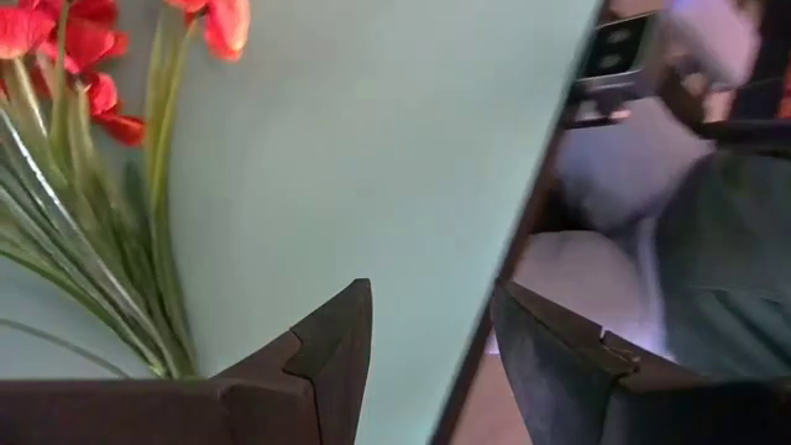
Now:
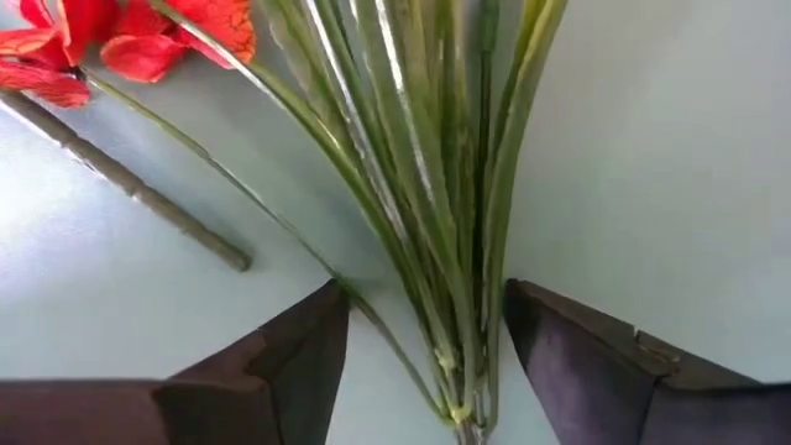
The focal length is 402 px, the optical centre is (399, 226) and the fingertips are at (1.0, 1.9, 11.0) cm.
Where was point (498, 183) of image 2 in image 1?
[158, 241]
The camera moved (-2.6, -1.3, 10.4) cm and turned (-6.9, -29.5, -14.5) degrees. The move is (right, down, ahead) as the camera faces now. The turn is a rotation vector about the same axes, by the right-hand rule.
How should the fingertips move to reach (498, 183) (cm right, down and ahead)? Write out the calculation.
Same point in image 1: (158, 241)
Lens distortion: small
Without the rotation = (158, 241) rotated by (6.9, 29.5, 14.5) degrees = (395, 165)
Shift in x = 395 - 498 = -103 px
Pixels from centre = 395 - 399 = -4 px
Depth = (focal length * move right - pixels from centre * move ahead) / shift = (402 * (-2.6) - (-4) * 10.4) / (-103) = (-1045.2 - (-41.6)) / (-103) = -1003.6 / (-103) = 9.7 cm
Right of the camera = (x - centre x) * depth / focal length = (498 - 399) * 9.7 / 402 = 2.4 cm
Down from the camera = (y - centre y) * depth / focal length = (183 - 226) * 9.7 / 402 = -1.0 cm
From the fingertips = (right, down, depth) - fingertips = (2.4, -1.0, 9.7) - (1.0, 1.9, 11.0) = (1.4, -2.9, -1.3) cm
Between the fingers? no
